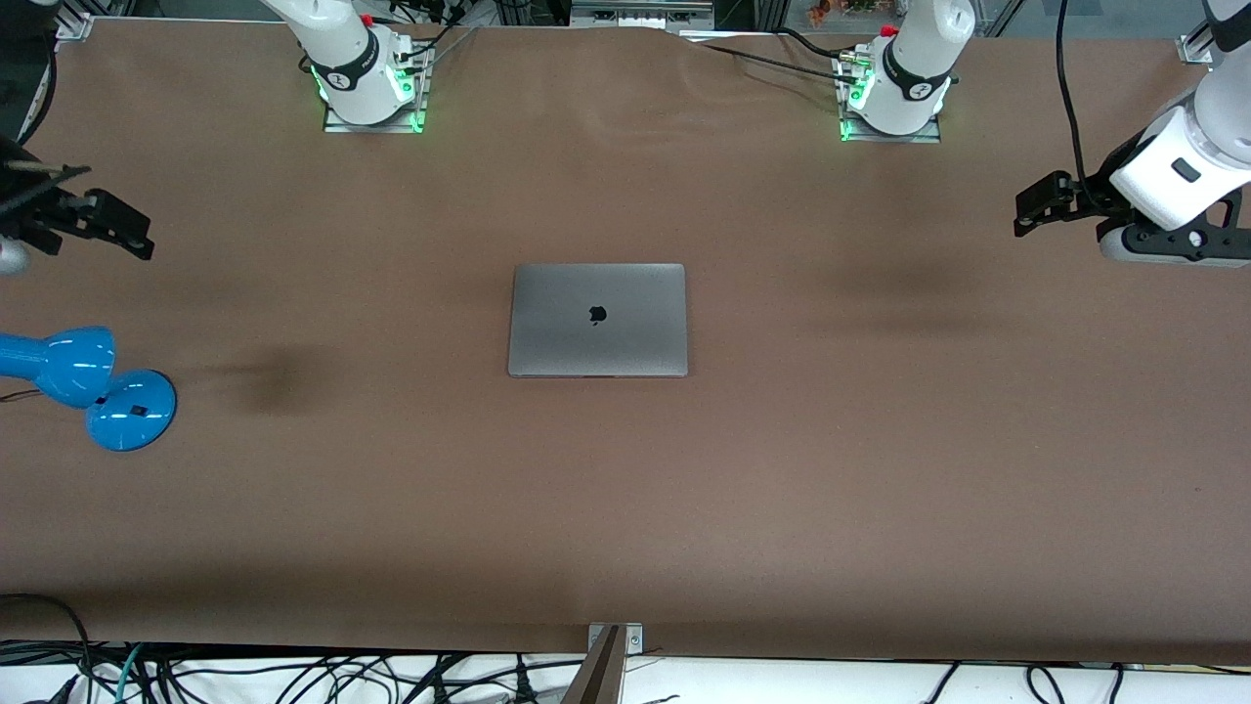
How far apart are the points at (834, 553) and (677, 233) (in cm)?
61.1
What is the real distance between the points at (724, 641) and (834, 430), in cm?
37.8
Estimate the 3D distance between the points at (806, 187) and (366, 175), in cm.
84.3
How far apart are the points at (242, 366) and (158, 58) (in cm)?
72.6
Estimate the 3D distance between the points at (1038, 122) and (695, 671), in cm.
121.1
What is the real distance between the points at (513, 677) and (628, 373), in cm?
49.6
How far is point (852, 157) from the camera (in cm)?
123.1
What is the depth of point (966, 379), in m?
1.090
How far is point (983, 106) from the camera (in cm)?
126.7
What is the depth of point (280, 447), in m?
1.055
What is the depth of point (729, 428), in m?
1.067
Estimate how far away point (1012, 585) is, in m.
0.988
